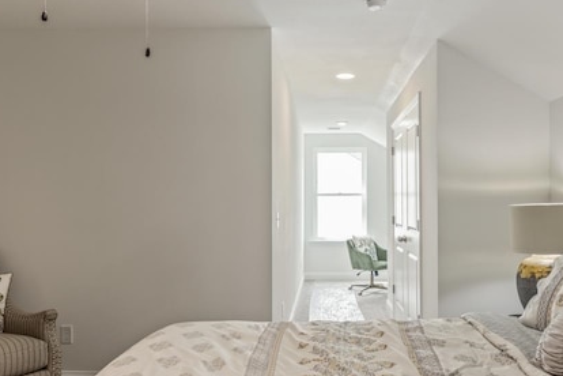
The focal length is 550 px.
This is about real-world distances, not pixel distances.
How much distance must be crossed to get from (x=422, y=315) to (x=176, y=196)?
200 cm

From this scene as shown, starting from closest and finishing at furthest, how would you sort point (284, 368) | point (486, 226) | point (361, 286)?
point (284, 368), point (486, 226), point (361, 286)

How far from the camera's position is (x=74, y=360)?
12.0 feet

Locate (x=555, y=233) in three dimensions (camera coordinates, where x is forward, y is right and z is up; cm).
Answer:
(284, 145, -24)

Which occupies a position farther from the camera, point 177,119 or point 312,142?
point 312,142

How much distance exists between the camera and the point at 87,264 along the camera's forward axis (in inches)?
144

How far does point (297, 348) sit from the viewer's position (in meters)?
2.02

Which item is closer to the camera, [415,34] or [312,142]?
[415,34]

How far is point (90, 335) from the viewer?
3.64m

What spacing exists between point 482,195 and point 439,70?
873 mm

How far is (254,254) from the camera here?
11.8ft

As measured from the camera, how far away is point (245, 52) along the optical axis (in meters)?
3.63

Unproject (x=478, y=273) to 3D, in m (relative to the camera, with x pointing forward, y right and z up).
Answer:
(3.54, 1.29, -0.56)

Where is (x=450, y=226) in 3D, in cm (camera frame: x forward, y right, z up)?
(356, 112, -26)

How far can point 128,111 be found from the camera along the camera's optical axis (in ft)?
12.0

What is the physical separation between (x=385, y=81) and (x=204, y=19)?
2187 mm

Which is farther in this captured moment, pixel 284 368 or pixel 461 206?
pixel 461 206

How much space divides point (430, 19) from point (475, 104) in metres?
0.65

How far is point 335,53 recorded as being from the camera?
4223 millimetres

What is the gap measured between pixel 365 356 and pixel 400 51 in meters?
2.84

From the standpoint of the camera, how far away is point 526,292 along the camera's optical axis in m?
2.94

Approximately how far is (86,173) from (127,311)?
94 cm

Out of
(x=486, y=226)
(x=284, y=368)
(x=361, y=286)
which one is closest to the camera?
(x=284, y=368)
